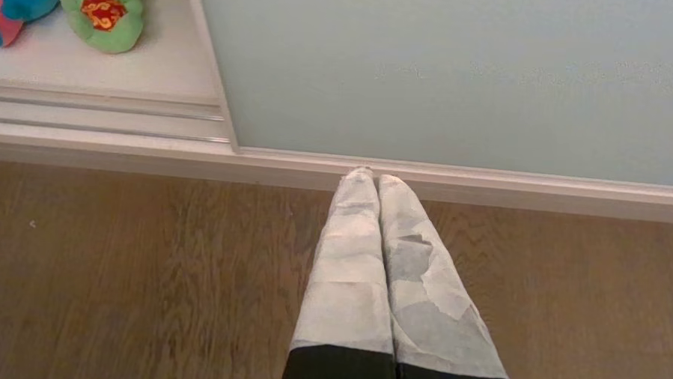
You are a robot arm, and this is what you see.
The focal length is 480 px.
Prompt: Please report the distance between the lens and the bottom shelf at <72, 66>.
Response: ~78.2 centimeters

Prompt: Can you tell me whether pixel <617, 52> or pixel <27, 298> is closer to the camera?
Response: pixel <617, 52>

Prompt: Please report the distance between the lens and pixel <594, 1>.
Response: ~46.9 centimeters

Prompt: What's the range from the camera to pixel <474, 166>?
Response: ~72.5 centimeters

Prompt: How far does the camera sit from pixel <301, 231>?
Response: ~74.7 centimeters

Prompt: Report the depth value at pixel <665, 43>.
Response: ~51.1 centimeters

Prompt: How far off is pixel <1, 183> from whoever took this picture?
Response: ~76.1 centimeters

